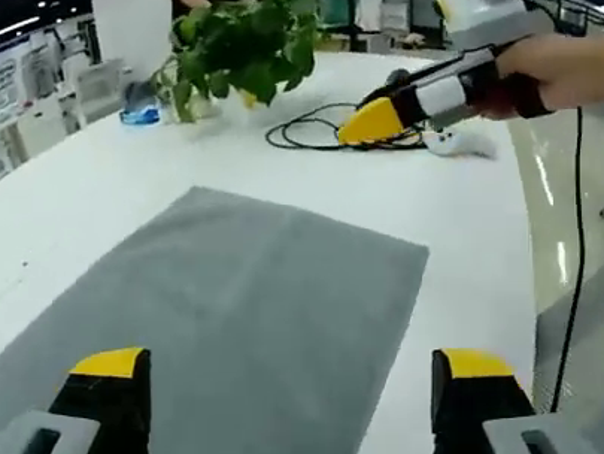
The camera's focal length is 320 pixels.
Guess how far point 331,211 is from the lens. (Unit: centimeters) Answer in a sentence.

It's about 39.1 centimeters away.

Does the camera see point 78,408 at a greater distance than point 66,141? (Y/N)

N

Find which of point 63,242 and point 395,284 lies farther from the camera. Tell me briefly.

Looks like point 63,242.

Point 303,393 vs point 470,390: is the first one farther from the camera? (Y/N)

Y

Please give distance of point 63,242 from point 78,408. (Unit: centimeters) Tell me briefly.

Estimated: 41.7 centimeters.

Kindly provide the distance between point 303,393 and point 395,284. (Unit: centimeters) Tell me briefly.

Roughly 13.6 centimeters.

